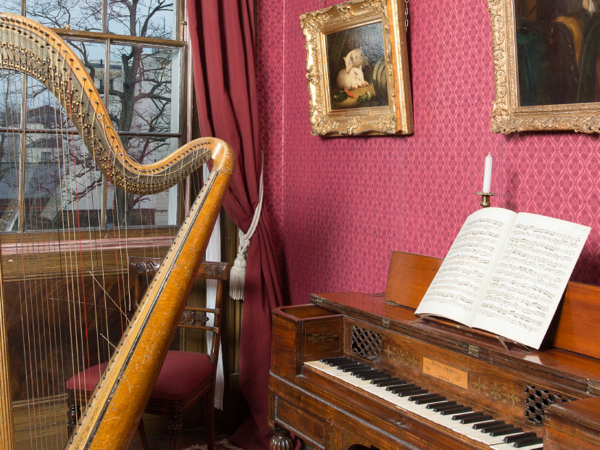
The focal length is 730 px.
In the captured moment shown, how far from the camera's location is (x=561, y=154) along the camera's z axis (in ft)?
7.10

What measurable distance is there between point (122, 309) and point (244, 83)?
1189 millimetres

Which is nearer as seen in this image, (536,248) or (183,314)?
(536,248)

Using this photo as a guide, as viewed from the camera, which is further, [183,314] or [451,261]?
[183,314]

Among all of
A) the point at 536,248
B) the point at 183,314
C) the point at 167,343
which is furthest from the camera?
the point at 183,314

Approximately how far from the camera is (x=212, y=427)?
3142 mm

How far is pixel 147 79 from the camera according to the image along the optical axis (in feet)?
11.2

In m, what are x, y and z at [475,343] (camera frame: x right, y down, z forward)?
(0.45, 0.30, 1.85)

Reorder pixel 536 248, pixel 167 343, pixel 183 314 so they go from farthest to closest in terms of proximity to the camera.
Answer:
pixel 183 314 > pixel 167 343 > pixel 536 248

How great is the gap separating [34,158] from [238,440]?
1.60m

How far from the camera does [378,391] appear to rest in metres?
2.06

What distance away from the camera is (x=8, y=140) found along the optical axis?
3.10m

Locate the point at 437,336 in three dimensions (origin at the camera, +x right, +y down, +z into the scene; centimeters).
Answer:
(37, 30, 196)

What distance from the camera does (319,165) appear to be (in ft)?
11.0

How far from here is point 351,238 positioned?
314 centimetres

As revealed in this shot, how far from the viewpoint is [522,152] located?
7.55 ft

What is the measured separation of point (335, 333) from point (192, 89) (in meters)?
1.58

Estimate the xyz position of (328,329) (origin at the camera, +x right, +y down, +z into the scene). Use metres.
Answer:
(0.10, 0.35, 2.43)

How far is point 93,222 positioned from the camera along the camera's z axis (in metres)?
3.36

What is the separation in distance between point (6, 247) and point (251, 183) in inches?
43.6

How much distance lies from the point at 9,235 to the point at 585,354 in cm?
233

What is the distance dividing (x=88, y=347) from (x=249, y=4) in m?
1.76

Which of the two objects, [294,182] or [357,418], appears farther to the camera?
[294,182]
